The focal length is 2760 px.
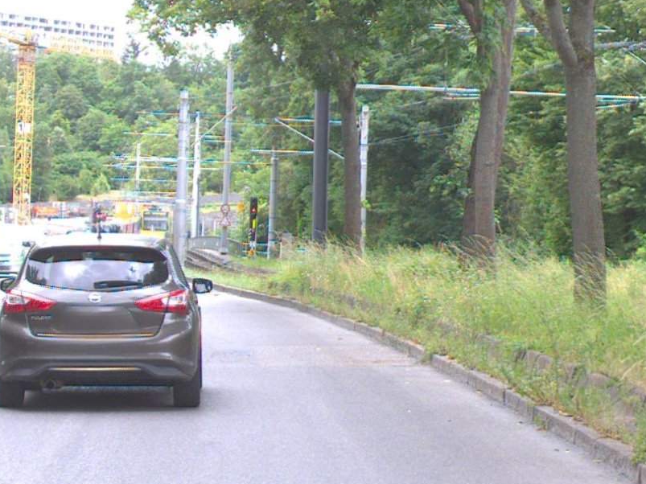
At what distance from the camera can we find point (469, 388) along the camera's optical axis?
2648 cm

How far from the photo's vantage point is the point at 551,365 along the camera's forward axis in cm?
2663

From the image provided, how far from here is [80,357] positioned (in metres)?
22.7

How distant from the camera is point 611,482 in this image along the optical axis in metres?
16.8

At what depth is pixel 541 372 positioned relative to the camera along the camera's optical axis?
25.0 meters

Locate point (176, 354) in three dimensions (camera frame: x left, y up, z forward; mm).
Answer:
(1210, -928, 22732)

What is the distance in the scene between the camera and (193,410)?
2318 centimetres

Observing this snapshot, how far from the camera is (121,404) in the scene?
24166 millimetres

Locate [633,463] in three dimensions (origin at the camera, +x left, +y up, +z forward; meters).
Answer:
(-2.01, -1.42, 17.81)

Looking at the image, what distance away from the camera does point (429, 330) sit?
36646 millimetres

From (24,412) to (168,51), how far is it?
39.2 metres

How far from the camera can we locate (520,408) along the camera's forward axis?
23.8m

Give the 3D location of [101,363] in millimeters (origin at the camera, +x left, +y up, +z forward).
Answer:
(1817, -995, 22648)
